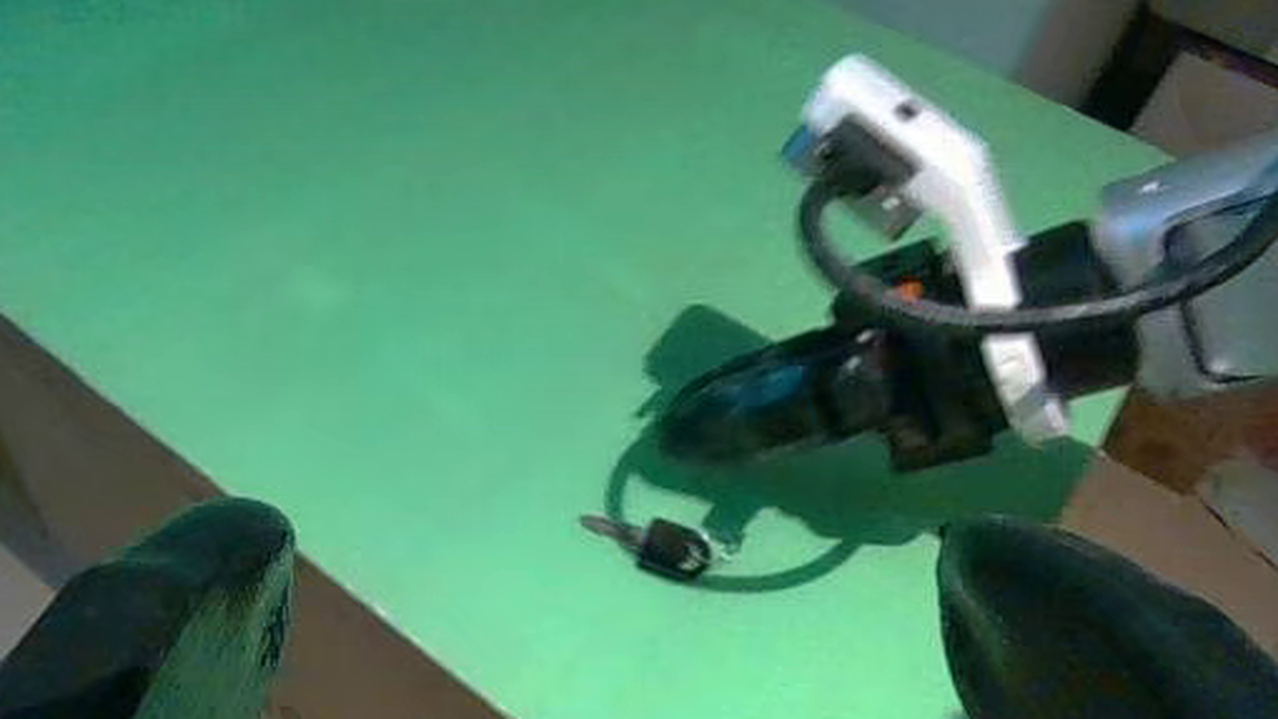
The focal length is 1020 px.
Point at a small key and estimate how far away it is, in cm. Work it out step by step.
Location: (675, 552)
Edge pixels: (581, 520), (709, 563)
Apparent size = sqrt((709 - 581)**2 + (563 - 520)**2) = 135 px
Physical size ~ 4.3 cm
Depth = focal length * physical size / apparent size = 1020 * 4.3 / 135 = 32.5 cm
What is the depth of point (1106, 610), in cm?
7.6
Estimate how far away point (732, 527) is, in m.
0.338
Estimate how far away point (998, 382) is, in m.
0.266
